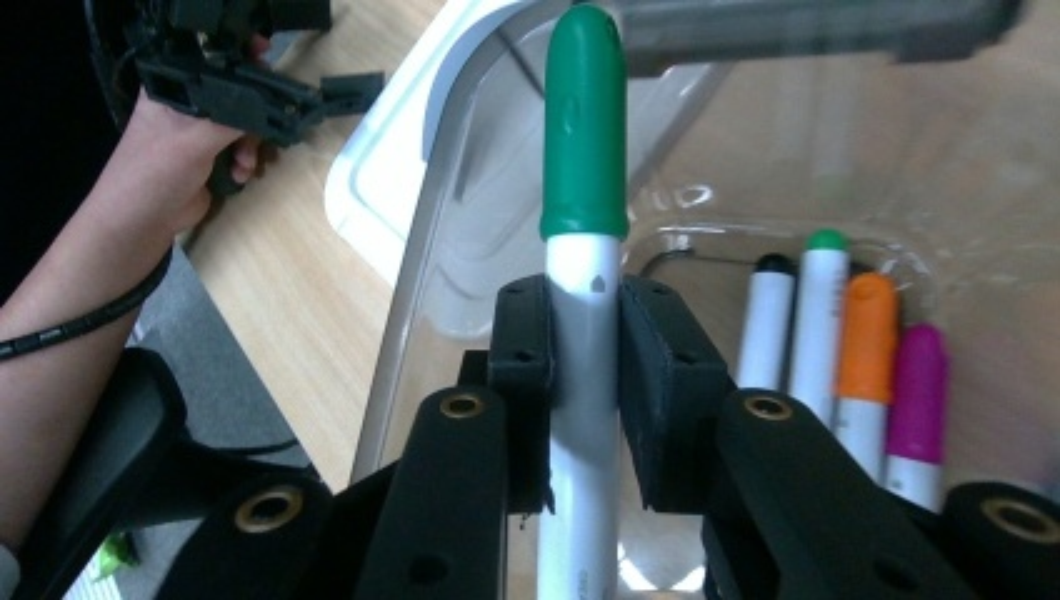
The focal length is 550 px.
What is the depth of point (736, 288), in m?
0.24
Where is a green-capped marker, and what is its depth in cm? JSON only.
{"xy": [581, 161], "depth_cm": 9.5}
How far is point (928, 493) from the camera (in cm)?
18.0
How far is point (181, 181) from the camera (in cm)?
33.8
